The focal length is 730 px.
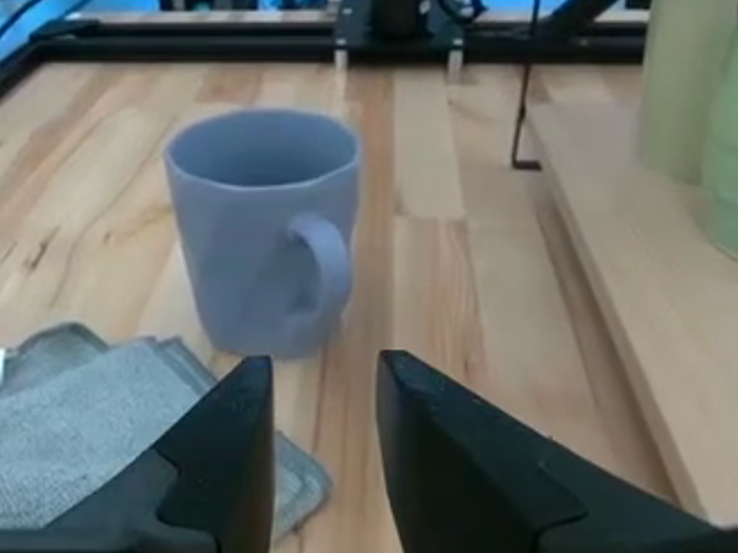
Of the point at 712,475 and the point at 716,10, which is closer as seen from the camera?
the point at 712,475

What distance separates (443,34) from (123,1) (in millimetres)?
3688

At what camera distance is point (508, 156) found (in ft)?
1.82

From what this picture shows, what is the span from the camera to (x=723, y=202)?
352 millimetres

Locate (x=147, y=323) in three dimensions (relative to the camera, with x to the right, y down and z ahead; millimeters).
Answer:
(-117, 25, 375)

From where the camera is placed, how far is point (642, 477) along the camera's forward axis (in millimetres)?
311

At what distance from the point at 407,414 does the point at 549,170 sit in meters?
0.37

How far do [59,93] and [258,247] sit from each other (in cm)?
44.6

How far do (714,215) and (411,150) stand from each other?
0.805ft

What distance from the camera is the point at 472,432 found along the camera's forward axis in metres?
0.08

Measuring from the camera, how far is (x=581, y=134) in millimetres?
477

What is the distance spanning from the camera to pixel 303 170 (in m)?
0.37

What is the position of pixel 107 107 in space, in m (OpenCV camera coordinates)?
(-0.233, -0.151, 0.620)

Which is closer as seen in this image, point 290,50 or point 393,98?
point 393,98

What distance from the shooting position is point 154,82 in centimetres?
67.1

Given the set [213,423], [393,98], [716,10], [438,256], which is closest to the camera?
[213,423]

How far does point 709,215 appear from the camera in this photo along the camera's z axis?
36.7 centimetres

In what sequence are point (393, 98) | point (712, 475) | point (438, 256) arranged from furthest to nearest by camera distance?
point (393, 98), point (438, 256), point (712, 475)

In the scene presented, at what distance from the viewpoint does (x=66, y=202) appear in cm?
47.8

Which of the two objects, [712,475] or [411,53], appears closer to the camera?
[712,475]

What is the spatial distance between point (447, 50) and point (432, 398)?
66.1 centimetres

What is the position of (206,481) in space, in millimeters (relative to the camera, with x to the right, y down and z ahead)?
(-15, 19, 66)

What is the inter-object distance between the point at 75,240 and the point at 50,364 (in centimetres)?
12.9
